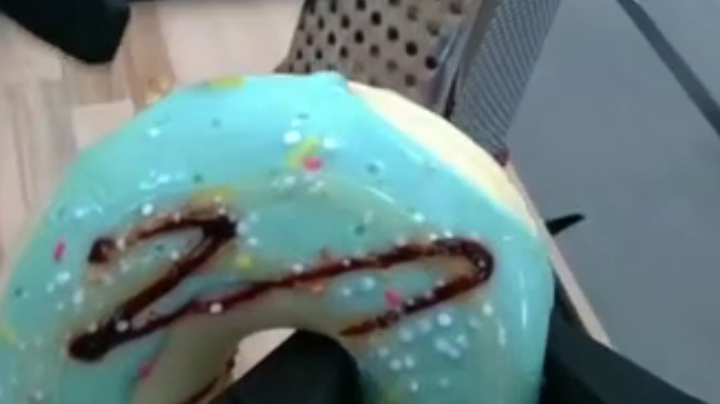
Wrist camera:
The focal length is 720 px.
- the depth at the doughnut at column 274, row 290?
- 8.7cm
- The doughnut at column 274, row 290 is how far from the spot at column 672, row 146?
- 229.7cm
- Which is the more faraway one, the spot at column 595, row 270 or the spot at column 414, row 270?
- the spot at column 595, row 270
- Say the depth of the spot at column 672, row 146.
- 216.4cm
- Let me know the depth of the spot at column 332, row 376.
- 8.1cm
- More than 100cm between the camera and the spot at column 91, row 87? Answer yes or no.
- no
- How far back from the lens is the spot at column 681, row 40?
- 246.7cm
- Tell me the distance between the spot at column 414, row 270 and the spot at column 595, row 270.
- 183.8cm
